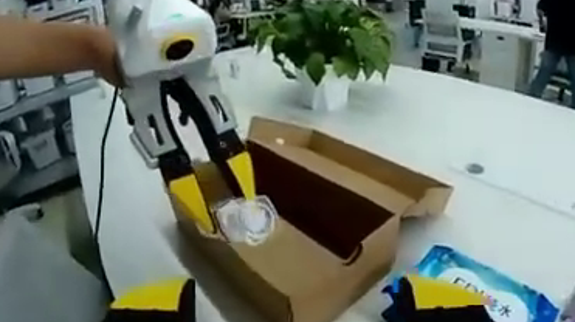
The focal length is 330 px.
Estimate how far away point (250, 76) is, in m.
1.289
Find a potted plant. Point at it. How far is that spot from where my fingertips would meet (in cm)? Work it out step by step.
Where the fingertips would meet: at (323, 271), depth ≈ 12.8 cm
Potted plant: at (330, 42), depth ≈ 75.7 cm
Ahead = object depth − fingertip depth = 75.7 − 12.8 = 62.9 cm
Right of the fingertips ≈ 7.2 cm
Down from the fingertips ≈ -28.5 cm
Total distance = √(ahead² + right² + down²) = √(62.9² + 7.2² + (-28.5)²) = 69.4 cm
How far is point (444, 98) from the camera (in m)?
0.903
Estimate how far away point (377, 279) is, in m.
0.339
